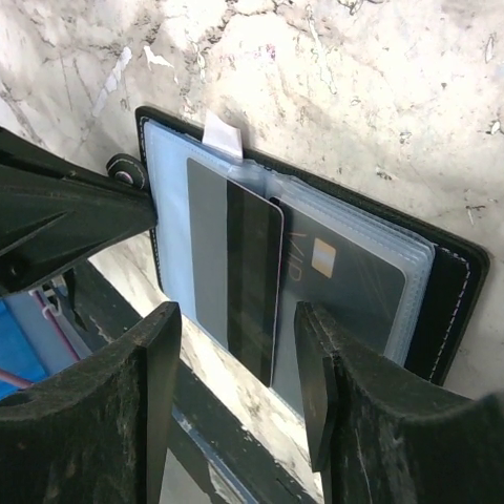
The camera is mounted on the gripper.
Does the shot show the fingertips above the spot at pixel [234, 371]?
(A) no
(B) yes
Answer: (B)
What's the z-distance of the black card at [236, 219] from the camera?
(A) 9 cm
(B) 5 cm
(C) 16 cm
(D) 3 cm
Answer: (C)
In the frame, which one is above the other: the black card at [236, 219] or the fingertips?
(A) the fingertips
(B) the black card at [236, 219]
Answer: (B)
